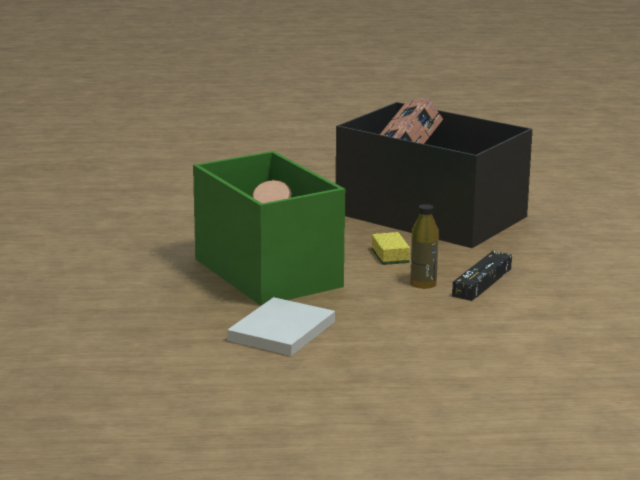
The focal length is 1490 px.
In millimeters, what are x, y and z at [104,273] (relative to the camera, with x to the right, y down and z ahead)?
(-465, 72, 3207)

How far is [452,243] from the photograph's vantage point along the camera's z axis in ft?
11.12

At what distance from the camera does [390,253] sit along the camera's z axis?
3.26m

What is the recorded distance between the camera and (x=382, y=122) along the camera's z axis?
11.959 ft

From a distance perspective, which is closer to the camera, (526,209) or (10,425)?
(10,425)

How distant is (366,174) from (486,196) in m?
0.30

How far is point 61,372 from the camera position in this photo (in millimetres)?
2757

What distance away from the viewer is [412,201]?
3422 mm

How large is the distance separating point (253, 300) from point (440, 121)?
2.481ft

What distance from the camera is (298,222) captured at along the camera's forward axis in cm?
303.2

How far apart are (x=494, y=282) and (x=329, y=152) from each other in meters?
0.97

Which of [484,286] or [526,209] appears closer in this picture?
[484,286]

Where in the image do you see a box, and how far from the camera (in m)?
[281,326], 2.896 m

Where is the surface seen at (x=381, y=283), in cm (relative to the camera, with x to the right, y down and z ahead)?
(13.1, 9.3, 316.7)

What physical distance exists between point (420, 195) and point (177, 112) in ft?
3.92

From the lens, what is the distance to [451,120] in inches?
141.77

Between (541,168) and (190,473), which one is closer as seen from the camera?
(190,473)

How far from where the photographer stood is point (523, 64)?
492.7 cm
